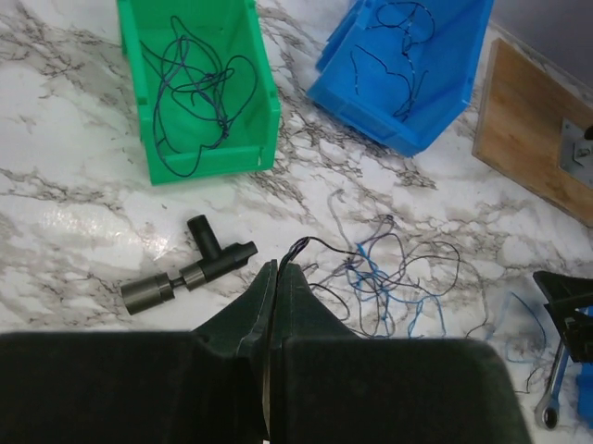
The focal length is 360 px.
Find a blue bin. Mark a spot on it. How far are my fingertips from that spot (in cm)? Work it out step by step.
Where the fingertips would meet: at (283, 272), depth ≈ 14.9 cm
Blue bin: at (398, 62), depth ≈ 50.1 cm
Forward = object depth - fingertip depth = 50.1 - 14.9 = 35.2 cm
Right of the fingertips ≈ 14.5 cm
Down from the fingertips ≈ -24.7 cm
Distance = sqrt(forward^2 + right^2 + down^2) = sqrt(35.2^2 + 14.5^2 + (-24.7)^2) = 45.4 cm
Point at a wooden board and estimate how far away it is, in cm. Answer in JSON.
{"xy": [525, 105], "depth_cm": 58.9}
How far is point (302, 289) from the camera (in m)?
0.109
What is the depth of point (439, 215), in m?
0.497
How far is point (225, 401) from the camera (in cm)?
4.6
